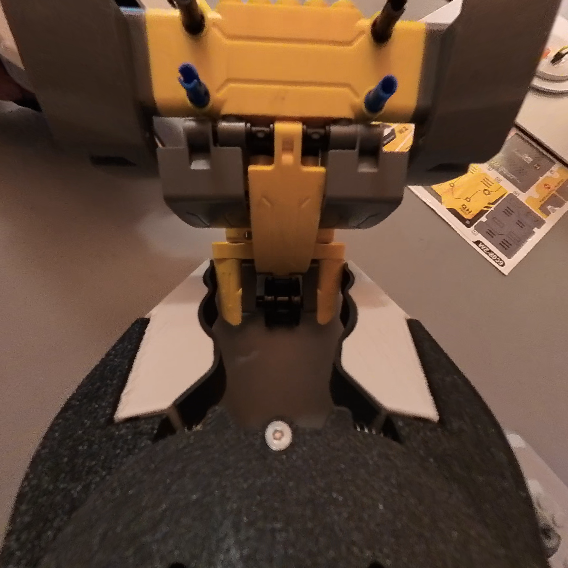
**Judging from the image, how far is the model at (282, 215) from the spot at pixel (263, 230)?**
0.9 cm

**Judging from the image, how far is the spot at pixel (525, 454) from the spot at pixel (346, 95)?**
21.4 cm

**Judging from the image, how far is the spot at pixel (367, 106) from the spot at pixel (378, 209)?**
2.8 cm

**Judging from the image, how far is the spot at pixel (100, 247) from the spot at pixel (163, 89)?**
14.1 cm

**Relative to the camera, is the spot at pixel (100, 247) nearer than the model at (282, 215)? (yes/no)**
no

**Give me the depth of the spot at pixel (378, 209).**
7.7 cm

